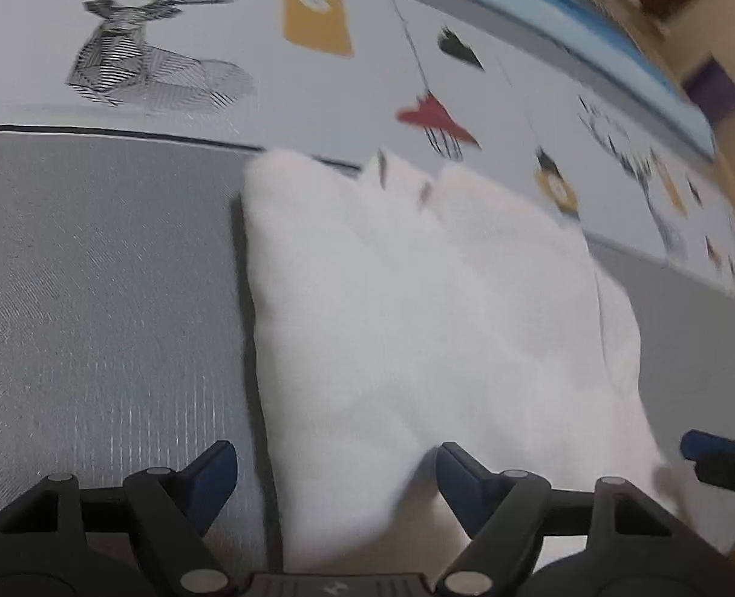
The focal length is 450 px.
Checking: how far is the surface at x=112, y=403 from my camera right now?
0.179 m
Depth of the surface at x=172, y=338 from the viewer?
0.205 m
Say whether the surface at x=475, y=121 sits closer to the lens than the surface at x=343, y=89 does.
no
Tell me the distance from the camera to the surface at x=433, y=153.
0.355 m
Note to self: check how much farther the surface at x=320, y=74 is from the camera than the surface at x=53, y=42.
0.100 m
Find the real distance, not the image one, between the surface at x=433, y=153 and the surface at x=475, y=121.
0.092 m
